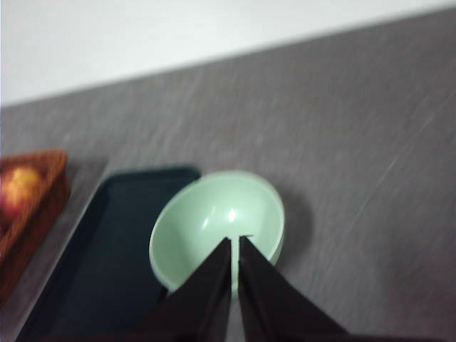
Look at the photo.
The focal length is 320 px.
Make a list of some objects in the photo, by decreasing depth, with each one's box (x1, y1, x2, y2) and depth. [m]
red and yellow fruit: [0, 166, 43, 224]; 0.449 m
brown wicker basket: [0, 150, 70, 307]; 0.411 m
dark tray: [18, 167, 200, 341]; 0.372 m
light green bowl: [149, 171, 284, 295]; 0.369 m

